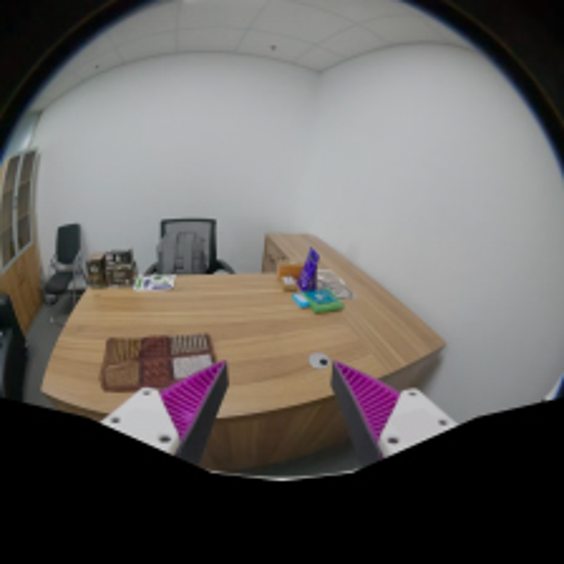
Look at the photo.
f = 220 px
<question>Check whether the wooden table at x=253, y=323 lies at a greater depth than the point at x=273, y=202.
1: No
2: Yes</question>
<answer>1</answer>
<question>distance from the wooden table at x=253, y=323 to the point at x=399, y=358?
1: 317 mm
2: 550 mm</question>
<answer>2</answer>
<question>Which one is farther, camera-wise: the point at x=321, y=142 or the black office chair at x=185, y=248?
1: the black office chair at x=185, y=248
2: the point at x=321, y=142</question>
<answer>2</answer>
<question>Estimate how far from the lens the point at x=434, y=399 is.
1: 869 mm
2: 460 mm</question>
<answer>1</answer>
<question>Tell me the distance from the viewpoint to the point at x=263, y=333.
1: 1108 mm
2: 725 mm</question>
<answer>2</answer>
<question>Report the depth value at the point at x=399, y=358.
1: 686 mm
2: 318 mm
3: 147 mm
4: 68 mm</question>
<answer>1</answer>
